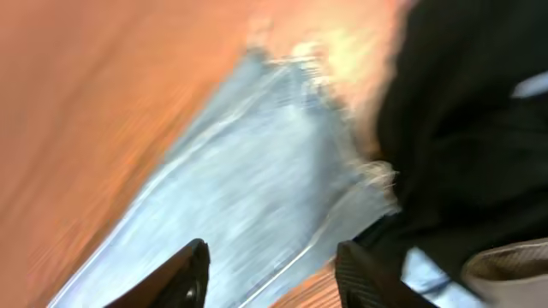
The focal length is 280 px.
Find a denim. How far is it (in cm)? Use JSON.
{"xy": [259, 187], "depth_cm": 23.5}
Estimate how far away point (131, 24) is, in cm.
23.9
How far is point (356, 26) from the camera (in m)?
0.18
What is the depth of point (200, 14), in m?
0.22
